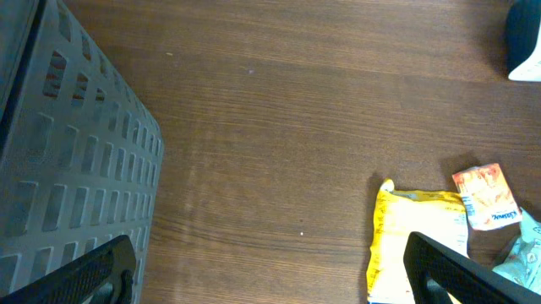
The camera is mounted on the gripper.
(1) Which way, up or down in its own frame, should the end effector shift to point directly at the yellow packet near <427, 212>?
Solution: down
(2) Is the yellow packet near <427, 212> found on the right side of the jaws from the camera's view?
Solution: Yes.
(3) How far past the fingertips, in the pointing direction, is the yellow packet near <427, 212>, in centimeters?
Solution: 20.5
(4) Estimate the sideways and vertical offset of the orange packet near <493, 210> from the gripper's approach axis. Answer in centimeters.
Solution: right: 27.8 / down: 14.3
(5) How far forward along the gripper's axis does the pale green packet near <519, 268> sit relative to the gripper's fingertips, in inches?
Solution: 6.4
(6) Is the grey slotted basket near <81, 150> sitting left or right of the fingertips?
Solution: left
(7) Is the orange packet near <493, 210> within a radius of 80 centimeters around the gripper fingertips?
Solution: Yes.
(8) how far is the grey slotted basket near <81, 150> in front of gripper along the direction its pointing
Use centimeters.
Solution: 10.0
